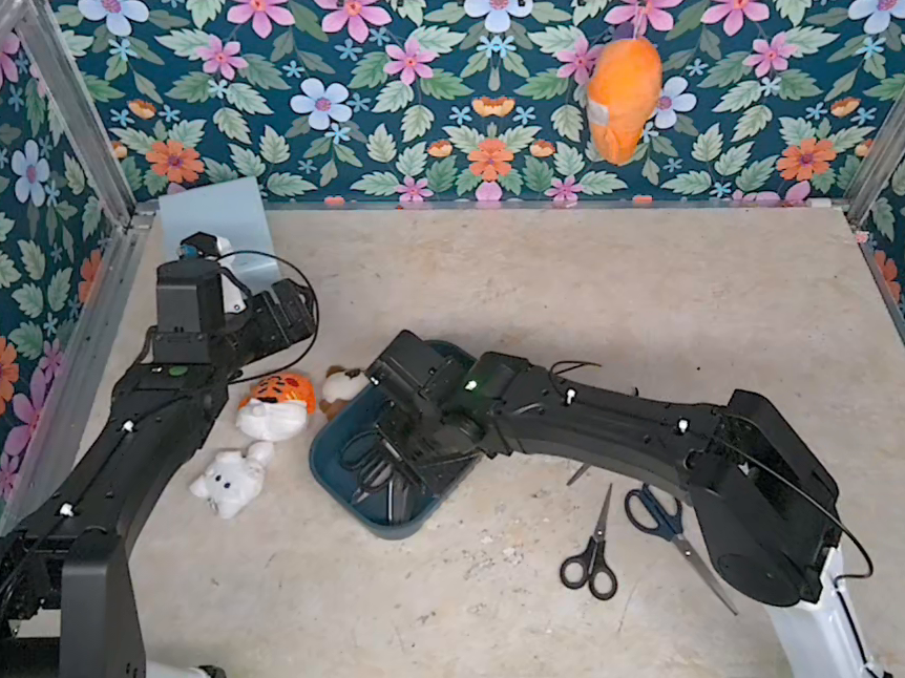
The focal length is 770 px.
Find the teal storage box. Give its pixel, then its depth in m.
(342, 427), 0.919 m
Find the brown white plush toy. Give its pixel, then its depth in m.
(342, 386), 0.989 m
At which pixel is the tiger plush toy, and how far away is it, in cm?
(279, 406), 94.0 cm
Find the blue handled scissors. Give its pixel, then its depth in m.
(658, 508), 0.908 m
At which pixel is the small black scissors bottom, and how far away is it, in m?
(592, 569), 0.866 m
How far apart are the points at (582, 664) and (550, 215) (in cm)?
66.2
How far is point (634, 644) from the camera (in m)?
0.822
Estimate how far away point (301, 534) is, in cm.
89.5
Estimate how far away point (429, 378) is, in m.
0.712
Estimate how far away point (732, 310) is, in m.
1.111
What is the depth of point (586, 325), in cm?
110.6
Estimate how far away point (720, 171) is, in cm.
122.3
